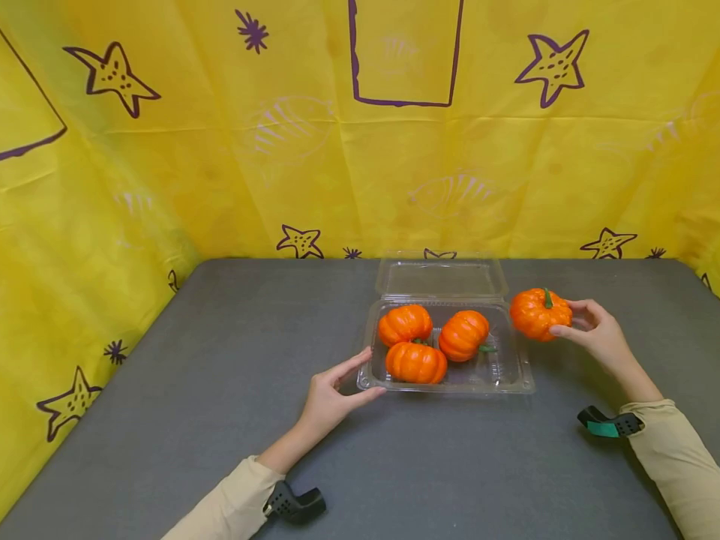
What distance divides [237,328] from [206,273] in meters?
0.19

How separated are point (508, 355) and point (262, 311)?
42.7 cm

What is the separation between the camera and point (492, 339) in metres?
0.54

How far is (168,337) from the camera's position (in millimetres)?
639

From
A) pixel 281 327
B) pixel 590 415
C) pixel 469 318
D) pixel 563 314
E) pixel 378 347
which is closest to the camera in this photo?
pixel 590 415

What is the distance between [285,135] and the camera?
59.1 centimetres

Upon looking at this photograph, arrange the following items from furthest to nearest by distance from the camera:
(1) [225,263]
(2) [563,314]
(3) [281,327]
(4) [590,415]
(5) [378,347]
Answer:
(1) [225,263], (3) [281,327], (5) [378,347], (2) [563,314], (4) [590,415]

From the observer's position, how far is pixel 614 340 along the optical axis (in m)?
0.39

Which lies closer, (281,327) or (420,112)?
(420,112)

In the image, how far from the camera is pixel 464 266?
0.69m

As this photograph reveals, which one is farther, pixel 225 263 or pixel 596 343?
pixel 225 263

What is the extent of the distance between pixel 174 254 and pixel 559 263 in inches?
31.00

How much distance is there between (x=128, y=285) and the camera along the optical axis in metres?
0.61

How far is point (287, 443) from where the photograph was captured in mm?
423

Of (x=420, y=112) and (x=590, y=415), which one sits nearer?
(x=590, y=415)

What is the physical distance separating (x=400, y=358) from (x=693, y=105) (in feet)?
1.94

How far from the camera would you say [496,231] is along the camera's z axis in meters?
0.66

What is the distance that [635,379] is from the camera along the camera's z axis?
0.37 m

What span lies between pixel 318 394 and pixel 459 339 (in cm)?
20.2

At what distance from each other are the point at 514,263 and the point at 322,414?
479 mm

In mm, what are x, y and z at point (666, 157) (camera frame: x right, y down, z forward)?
(494, -204, 500)

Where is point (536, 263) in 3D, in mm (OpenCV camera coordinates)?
(358, -14, 666)

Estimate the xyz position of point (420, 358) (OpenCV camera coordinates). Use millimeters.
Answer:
(80, 129, 449)
